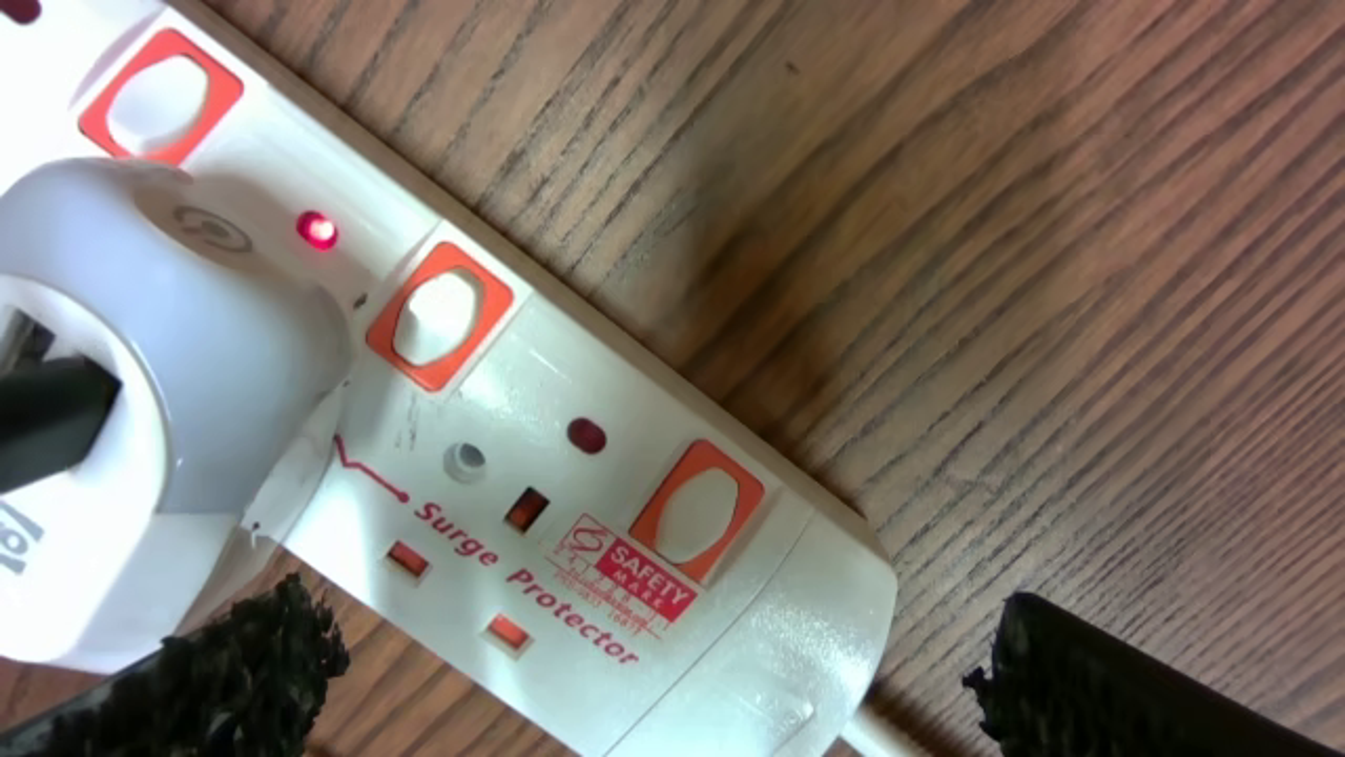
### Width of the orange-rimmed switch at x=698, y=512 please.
1.5cm.

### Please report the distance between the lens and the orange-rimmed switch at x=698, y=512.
11.8cm.

